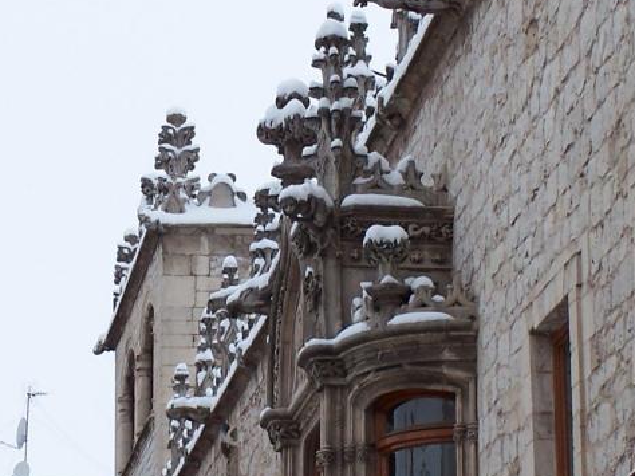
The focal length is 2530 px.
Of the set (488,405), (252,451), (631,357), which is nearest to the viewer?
(631,357)

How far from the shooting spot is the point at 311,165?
18.6m

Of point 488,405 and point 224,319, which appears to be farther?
point 224,319

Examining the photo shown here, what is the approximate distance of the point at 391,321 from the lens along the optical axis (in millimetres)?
17230

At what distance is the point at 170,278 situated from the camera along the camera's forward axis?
34.6 m

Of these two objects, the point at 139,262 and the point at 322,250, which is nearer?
the point at 322,250

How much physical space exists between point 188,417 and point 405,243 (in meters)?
10.9

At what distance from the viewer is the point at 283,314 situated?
20.8m

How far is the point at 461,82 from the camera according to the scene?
1777cm

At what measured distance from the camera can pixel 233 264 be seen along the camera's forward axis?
27880 millimetres

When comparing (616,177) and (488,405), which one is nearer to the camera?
(616,177)

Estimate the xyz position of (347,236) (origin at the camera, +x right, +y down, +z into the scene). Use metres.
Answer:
(0.22, -0.01, 18.16)

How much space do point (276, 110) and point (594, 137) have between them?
514cm

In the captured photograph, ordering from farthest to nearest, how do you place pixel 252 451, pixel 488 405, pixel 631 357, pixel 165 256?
pixel 165 256, pixel 252 451, pixel 488 405, pixel 631 357

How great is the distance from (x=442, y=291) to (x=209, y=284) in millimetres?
16906

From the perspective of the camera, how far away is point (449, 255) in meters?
17.8

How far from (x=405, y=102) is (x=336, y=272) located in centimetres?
188

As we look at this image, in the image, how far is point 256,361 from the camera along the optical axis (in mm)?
24845

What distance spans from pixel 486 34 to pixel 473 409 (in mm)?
2514

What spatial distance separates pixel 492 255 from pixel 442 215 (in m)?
1.23

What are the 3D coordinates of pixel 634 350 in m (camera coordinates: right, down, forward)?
(1.68, 0.60, 13.53)

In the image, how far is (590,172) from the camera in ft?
47.5

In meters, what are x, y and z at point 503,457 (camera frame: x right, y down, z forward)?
(1.17, 1.39, 16.08)
